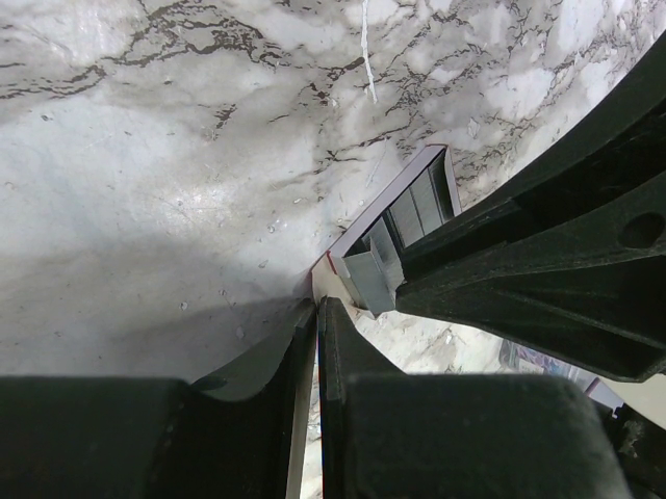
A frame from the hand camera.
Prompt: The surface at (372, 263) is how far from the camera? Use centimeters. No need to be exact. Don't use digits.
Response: sixteen centimetres

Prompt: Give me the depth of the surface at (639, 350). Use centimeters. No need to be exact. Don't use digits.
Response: twelve centimetres

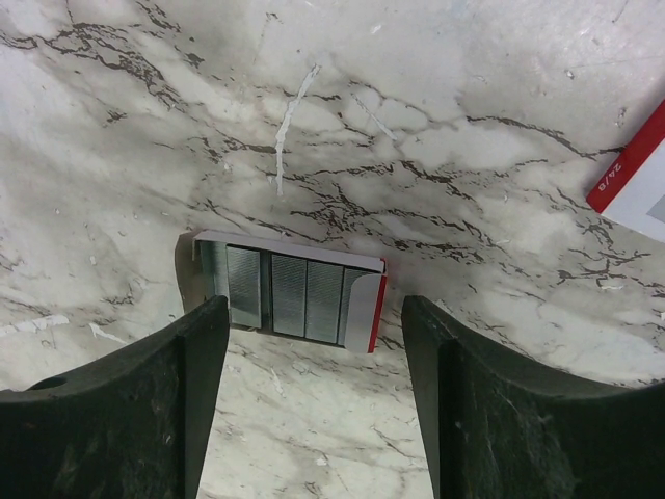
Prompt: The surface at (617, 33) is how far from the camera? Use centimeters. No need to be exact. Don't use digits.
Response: ten centimetres

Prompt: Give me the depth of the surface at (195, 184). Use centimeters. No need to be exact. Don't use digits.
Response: fourteen centimetres

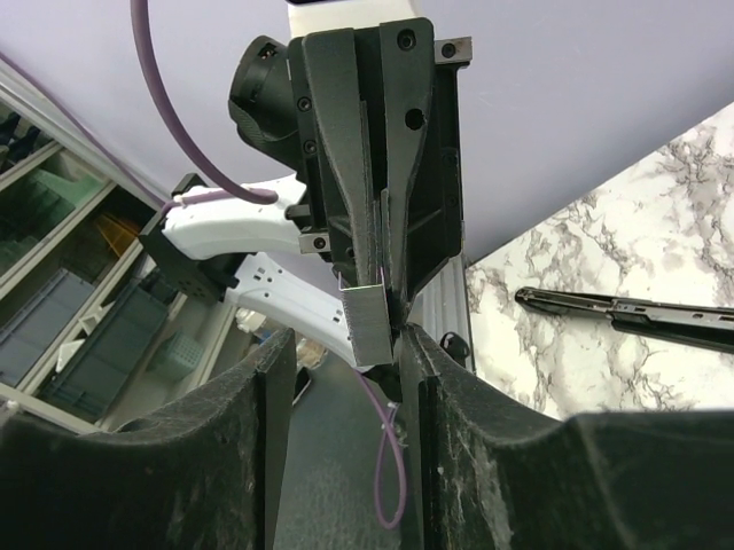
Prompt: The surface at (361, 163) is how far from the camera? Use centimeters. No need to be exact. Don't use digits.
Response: sixteen centimetres

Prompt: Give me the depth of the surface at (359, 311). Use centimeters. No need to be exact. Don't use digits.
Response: thirteen centimetres

